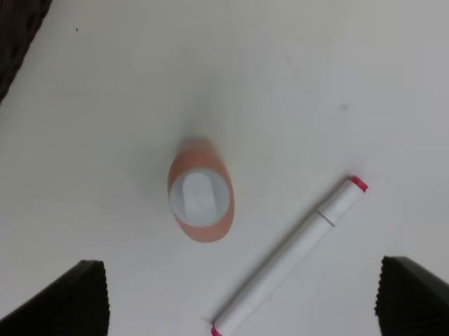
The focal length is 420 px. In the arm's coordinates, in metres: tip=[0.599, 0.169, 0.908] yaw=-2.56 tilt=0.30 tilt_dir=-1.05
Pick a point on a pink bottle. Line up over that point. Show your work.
Pink bottle: pixel (201, 190)
Going straight down, the gripper lands at: (228, 189)
Gap right in the picture ≈ -0.012 m
Gap up in the picture ≈ 0.016 m
Picture right, in the arm's axes = (cos(yaw), sin(yaw)) = (cos(-2.56), sin(-2.56)) = (-0.836, -0.549)
Picture up, in the arm's axes = (-sin(yaw), cos(yaw)) = (0.549, -0.836)
Move = gap right · picture right + gap up · picture up = -0.012 · (-0.836, -0.549) + 0.016 · (0.549, -0.836) = (0.019, -0.007) m
New position = tip + move = (0.599, 0.169) + (0.019, -0.007) = (0.618, 0.162) m
Distance to move = √(0.019² + (-0.007)²) = 0.02025 m
Lined up before moving (within 0.02 m)? 0.02025 ≥ 0.02, so no
